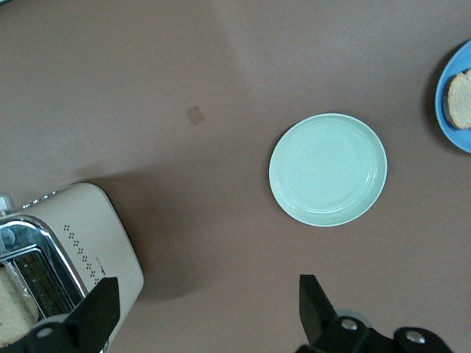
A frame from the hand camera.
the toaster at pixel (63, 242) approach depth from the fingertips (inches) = 10
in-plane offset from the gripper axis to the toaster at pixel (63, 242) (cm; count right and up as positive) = (-22, -6)
